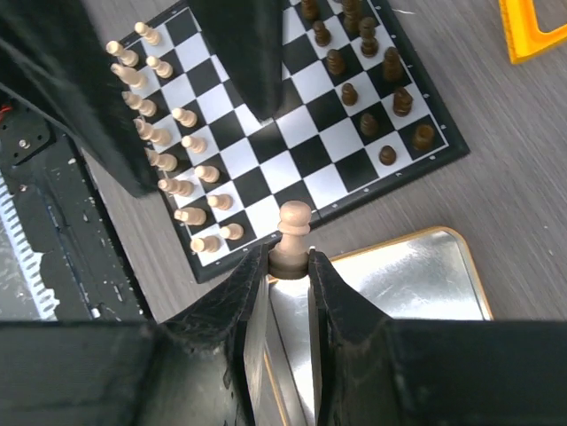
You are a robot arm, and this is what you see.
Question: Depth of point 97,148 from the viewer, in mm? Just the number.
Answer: 104

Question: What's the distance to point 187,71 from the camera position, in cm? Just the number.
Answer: 40.1

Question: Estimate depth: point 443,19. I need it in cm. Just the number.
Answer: 34.8

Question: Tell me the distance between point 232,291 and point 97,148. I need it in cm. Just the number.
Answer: 5.2

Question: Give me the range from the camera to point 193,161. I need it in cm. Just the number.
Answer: 39.4

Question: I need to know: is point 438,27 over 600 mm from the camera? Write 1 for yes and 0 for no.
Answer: 0

